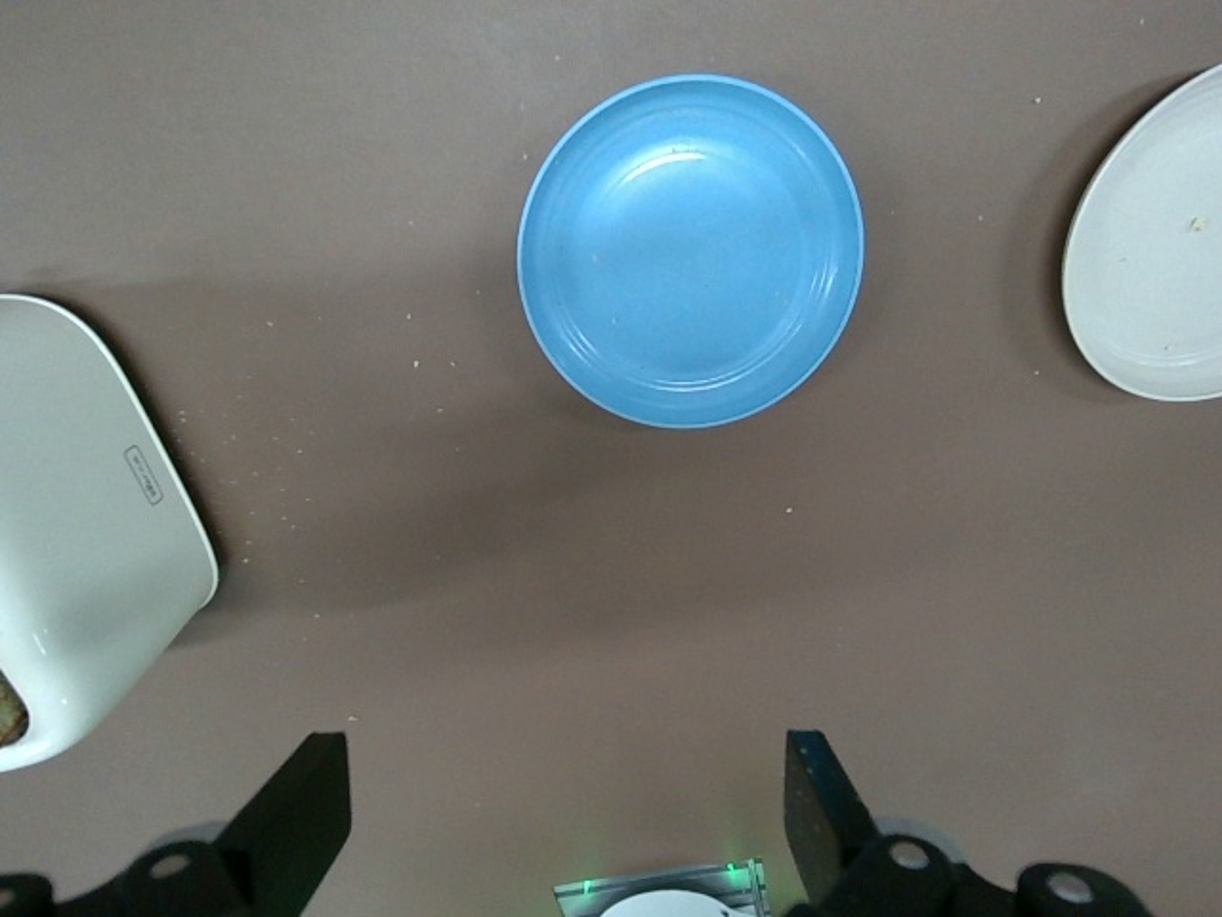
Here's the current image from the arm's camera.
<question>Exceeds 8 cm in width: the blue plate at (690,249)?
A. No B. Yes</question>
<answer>B</answer>
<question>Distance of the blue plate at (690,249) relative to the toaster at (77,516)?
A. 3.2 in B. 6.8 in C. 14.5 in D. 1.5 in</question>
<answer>C</answer>
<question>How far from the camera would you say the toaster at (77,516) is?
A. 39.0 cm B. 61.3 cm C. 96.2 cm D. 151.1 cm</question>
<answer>A</answer>
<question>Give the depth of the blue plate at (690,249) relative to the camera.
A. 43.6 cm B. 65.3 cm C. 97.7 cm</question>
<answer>A</answer>
